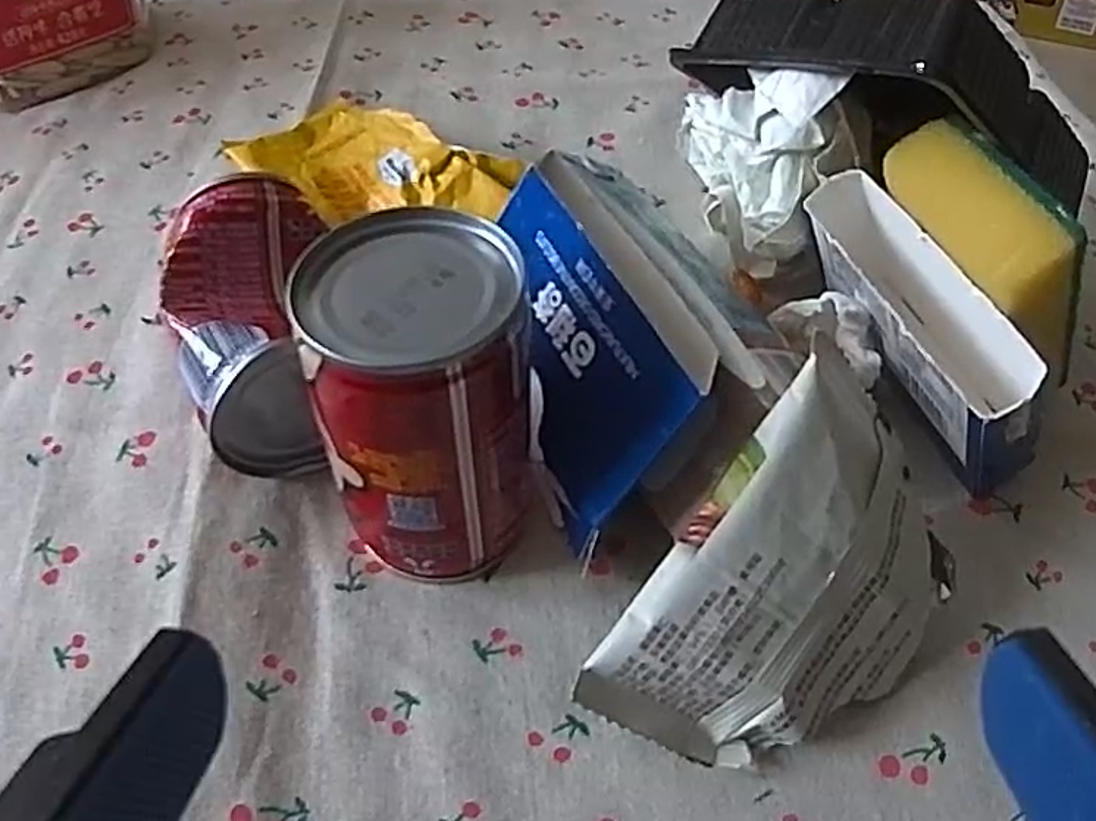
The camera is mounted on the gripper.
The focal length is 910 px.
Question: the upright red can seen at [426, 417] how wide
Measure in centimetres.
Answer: 4.7 centimetres or so.

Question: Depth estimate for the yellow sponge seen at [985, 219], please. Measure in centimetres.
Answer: I'd estimate 22.3 centimetres.

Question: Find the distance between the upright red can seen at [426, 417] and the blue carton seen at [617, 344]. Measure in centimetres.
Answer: They're about 5.2 centimetres apart.

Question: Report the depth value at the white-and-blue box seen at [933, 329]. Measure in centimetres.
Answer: The white-and-blue box seen at [933, 329] sits about 23.2 centimetres away.

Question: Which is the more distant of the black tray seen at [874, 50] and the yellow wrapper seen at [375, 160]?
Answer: It's the yellow wrapper.

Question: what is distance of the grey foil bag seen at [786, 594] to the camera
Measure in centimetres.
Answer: Around 19.7 centimetres.

